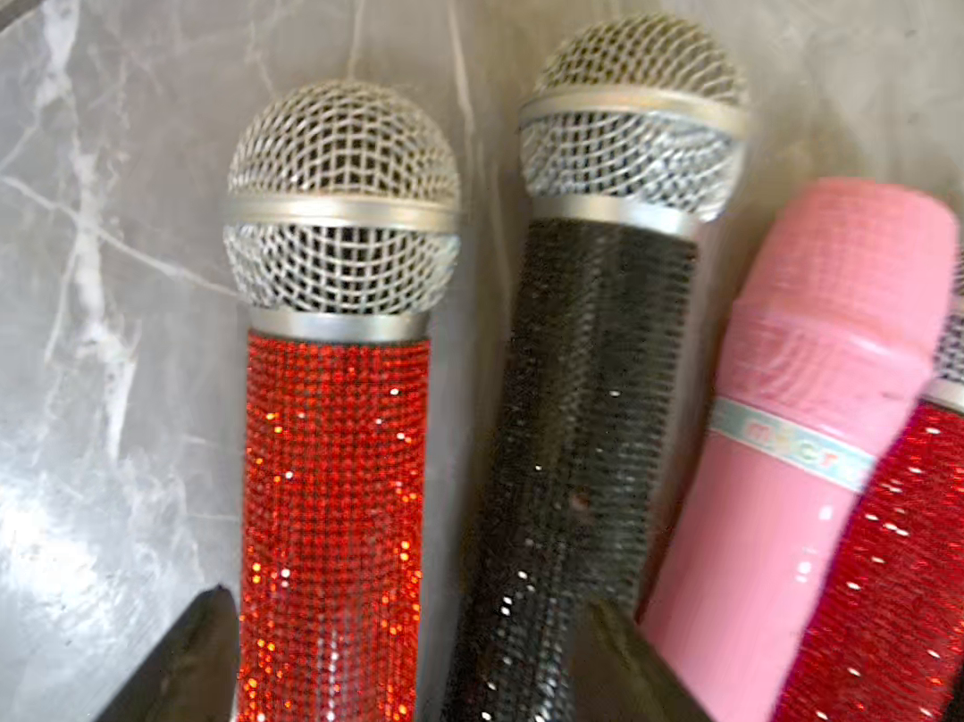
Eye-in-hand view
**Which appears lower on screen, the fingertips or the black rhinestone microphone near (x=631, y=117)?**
The fingertips are lower in the camera image.

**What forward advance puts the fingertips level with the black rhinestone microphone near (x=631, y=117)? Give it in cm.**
6.2 centimetres or so.

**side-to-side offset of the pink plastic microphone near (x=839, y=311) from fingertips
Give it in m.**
Approximately 0.107 metres to the right.

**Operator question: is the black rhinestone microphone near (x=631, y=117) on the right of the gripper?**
yes

